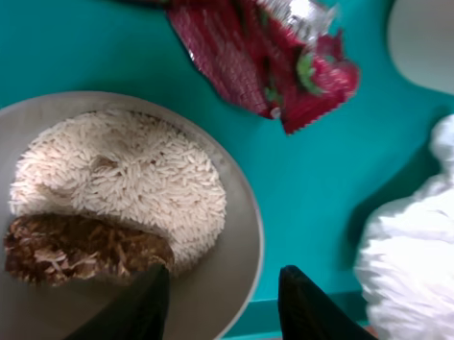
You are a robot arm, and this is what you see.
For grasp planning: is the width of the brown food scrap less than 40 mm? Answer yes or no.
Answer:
Yes.
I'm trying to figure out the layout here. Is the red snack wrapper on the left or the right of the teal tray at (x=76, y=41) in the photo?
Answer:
Right.
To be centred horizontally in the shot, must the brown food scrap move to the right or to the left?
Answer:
Right.
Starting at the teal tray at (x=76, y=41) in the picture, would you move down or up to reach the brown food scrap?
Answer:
Down.
